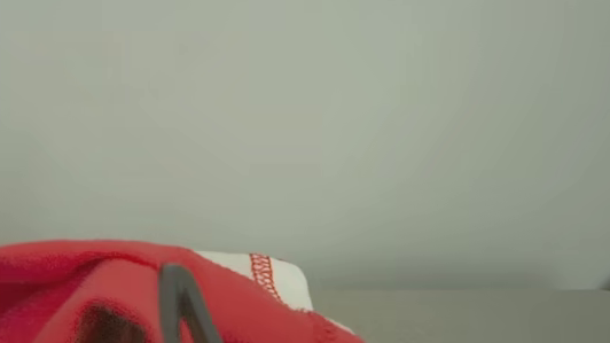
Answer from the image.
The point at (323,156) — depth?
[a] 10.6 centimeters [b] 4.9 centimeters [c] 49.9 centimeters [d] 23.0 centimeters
c
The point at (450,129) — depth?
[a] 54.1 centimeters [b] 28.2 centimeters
a
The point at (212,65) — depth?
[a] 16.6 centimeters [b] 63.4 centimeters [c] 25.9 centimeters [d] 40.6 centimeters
d
